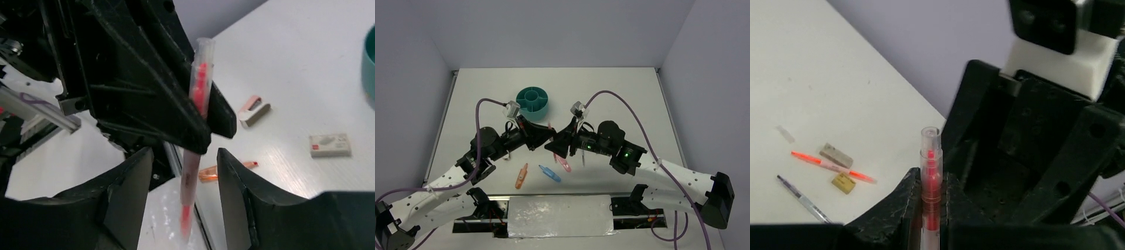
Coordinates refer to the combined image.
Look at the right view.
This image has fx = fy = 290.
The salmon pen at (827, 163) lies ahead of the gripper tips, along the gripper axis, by 193 millimeters.
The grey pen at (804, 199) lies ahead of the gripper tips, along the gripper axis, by 121 millimeters.
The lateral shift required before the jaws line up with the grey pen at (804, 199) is 197 millimeters to the left.
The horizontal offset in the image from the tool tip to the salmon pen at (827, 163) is 186 millimeters to the left.
